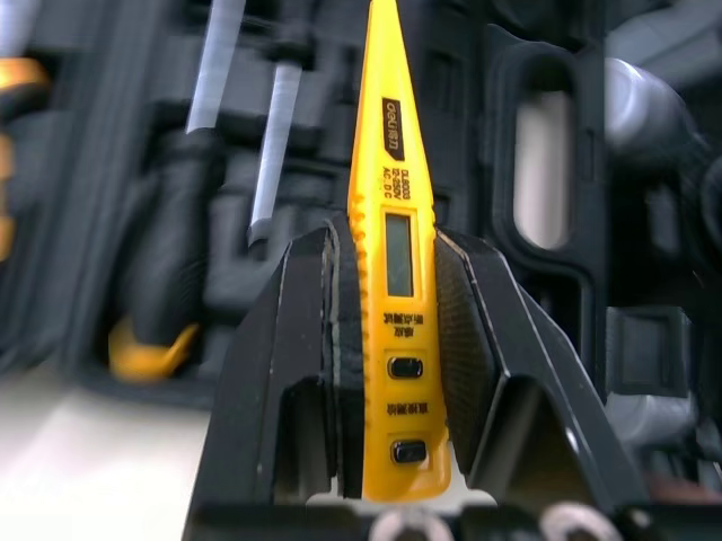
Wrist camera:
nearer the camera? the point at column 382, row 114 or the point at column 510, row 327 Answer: point at column 510, row 327
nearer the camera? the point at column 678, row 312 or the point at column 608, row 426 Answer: point at column 608, row 426
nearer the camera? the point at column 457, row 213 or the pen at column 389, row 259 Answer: pen at column 389, row 259
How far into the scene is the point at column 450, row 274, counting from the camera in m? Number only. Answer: 0.076
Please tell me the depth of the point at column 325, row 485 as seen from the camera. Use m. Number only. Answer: 0.065
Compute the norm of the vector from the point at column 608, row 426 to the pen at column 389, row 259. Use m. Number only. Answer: 0.043
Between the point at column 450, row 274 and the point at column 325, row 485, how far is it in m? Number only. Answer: 0.039
